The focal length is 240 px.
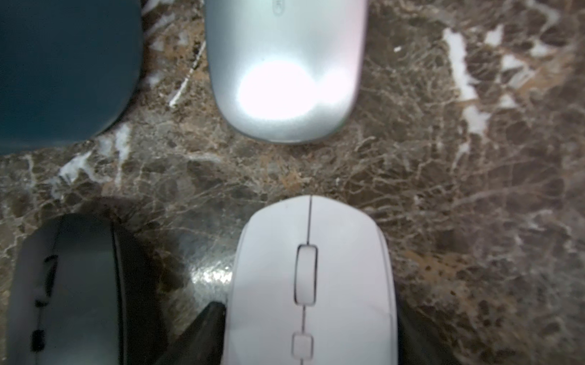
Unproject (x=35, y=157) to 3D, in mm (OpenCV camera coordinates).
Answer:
(-129, -12, 128)

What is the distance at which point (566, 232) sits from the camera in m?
0.085

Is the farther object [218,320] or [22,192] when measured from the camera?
[22,192]

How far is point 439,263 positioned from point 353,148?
0.054m

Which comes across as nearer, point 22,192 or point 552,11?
point 552,11

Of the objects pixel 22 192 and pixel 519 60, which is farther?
pixel 22 192

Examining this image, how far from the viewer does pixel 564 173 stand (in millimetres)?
84

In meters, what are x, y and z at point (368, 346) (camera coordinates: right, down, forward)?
(0.023, 0.047, 0.075)

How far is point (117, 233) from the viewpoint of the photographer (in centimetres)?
10.5

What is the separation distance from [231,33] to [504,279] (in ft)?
0.428

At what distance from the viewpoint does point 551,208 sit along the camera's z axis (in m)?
0.085

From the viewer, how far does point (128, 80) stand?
0.332 feet

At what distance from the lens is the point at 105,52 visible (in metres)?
0.088

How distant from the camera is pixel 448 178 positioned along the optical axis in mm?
92

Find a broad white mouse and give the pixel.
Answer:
(311, 282)

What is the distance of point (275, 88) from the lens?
83 millimetres

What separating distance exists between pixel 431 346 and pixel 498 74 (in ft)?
0.300

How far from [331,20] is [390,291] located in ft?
0.274
